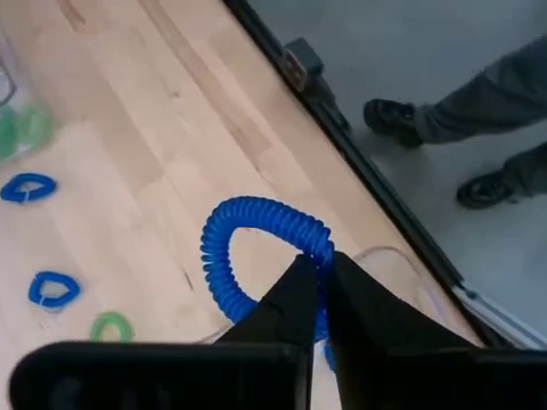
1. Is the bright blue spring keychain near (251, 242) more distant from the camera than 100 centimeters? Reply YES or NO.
NO
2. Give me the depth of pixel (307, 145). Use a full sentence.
From the look of it, pixel (307, 145) is 46.7 centimeters from the camera.
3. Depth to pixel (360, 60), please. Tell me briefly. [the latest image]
In camera coordinates, pixel (360, 60) has a depth of 150.3 centimeters.
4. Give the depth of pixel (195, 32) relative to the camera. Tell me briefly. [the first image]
The camera sees pixel (195, 32) at a depth of 50.9 centimeters.
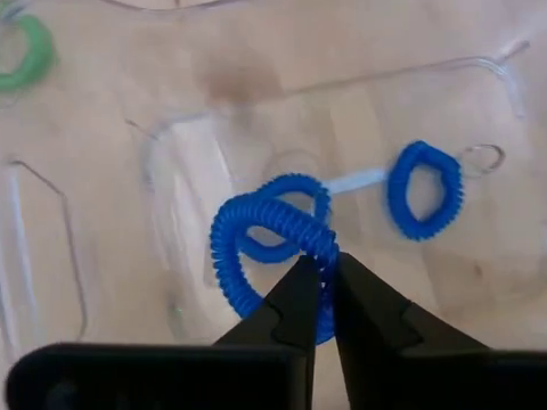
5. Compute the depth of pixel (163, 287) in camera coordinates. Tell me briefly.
The depth of pixel (163, 287) is 21.8 centimeters.
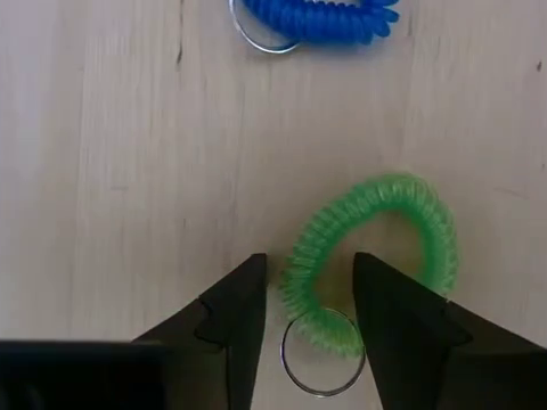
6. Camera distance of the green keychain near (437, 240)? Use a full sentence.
In camera coordinates, the green keychain near (437, 240) has a depth of 10.2 centimeters.
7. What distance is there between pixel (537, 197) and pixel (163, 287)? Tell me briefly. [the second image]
Between pixel (537, 197) and pixel (163, 287), the distance is 23.1 centimeters.
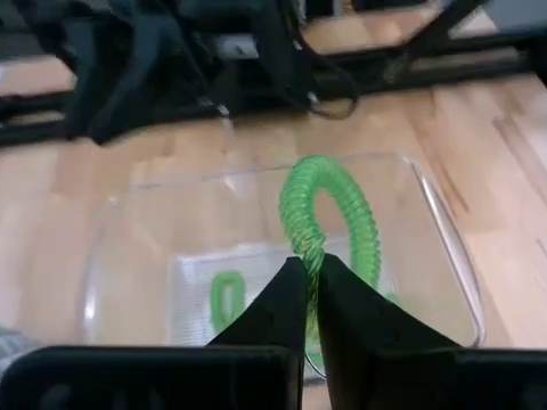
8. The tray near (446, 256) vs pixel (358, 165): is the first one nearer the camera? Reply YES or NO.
YES
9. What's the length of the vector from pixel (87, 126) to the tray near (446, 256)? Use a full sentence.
distance from pixel (87, 126) to the tray near (446, 256) is roughly 31.4 centimeters
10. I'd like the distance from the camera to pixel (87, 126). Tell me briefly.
Pixel (87, 126) appears at a camera distance of 23.0 centimeters.
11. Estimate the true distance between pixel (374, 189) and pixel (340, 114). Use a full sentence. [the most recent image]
The direct distance between pixel (374, 189) and pixel (340, 114) works out to 11.6 centimeters.
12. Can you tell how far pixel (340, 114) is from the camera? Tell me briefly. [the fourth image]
The camera sees pixel (340, 114) at a depth of 45.0 centimeters.
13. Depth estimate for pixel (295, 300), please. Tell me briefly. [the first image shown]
The depth of pixel (295, 300) is 7.4 centimeters.
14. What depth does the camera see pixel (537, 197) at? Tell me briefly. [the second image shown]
The z-distance from the camera to pixel (537, 197) is 22.0 centimeters.
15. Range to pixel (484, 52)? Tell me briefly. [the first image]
Pixel (484, 52) has a depth from the camera of 151.7 centimeters.
